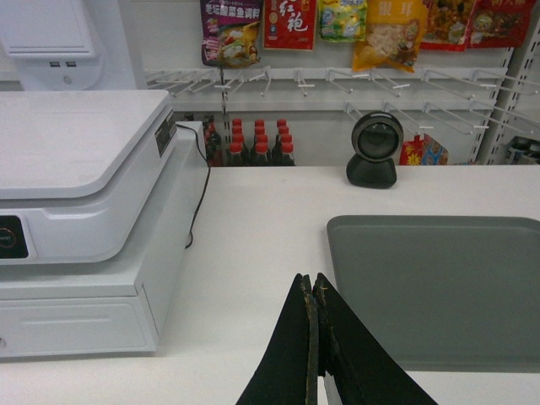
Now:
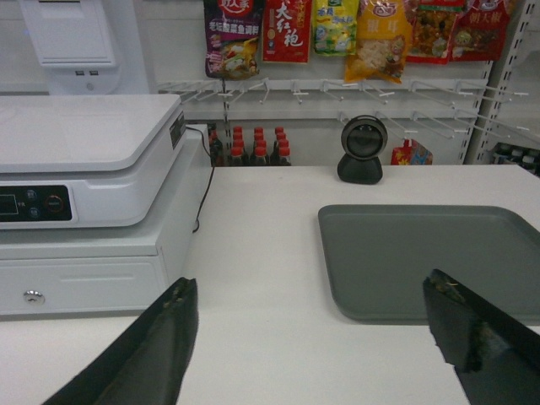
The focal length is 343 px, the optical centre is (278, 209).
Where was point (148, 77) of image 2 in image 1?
[134, 68]
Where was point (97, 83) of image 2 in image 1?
[75, 75]
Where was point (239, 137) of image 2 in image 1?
[238, 130]
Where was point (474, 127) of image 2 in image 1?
[490, 120]
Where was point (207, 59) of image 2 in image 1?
[204, 45]
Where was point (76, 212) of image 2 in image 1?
[33, 247]
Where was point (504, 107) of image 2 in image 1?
[523, 98]
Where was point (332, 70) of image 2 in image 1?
[339, 58]
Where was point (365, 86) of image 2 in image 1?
[375, 75]
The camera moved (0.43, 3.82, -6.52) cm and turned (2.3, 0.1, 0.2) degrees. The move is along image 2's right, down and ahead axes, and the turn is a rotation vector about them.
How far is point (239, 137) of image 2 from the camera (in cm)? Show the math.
In image 1: (238, 130)
Lens distortion: small
Without the rotation = (238, 130) rotated by (-2.3, -0.1, -0.2) degrees = (237, 144)
Parallax in y = 144 - 137 = 7 px, too small to triangulate
Depth ~ 106.2 cm
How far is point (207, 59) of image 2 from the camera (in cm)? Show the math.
In image 1: (204, 45)
Lens distortion: small
Without the rotation = (204, 45) rotated by (-2.3, -0.1, -0.2) degrees = (204, 62)
Parallax in x = 204 - 207 = -3 px, too small to triangulate
Depth ~ 102.9 cm
